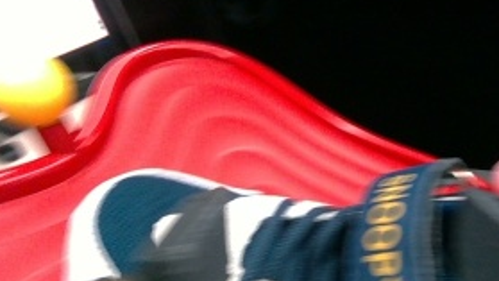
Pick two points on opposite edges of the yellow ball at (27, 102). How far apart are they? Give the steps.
Physical size ~ 2.4 cm
Edges: (23, 69), (31, 126)
Size in pixels = sqrt((31 - 23)**2 + (126 - 69)**2) = 58 px
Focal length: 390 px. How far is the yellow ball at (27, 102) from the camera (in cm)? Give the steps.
Depth = focal length * physical size / size in pixels = 390 * 2.4 / 58 = 16.1 cm
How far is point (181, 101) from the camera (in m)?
0.25
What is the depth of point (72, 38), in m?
1.59
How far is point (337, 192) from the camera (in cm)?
25.7
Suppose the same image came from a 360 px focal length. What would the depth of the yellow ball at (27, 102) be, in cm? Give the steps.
Depth = focal length * physical size / size in pixels = 360 * 2.4 / 58 = 14.9 cm
